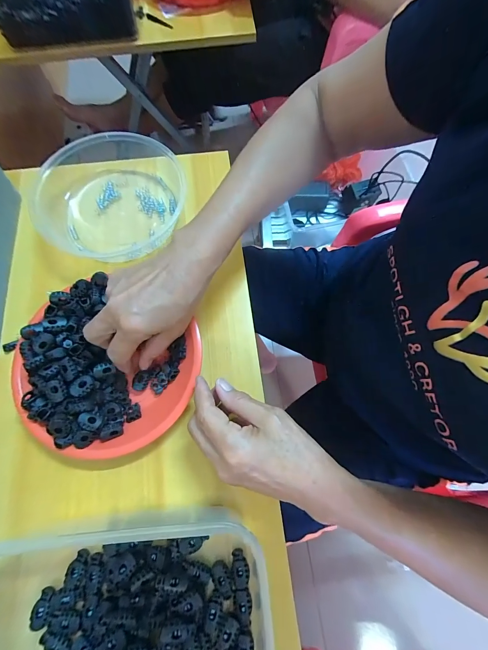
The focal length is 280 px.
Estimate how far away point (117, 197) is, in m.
0.36
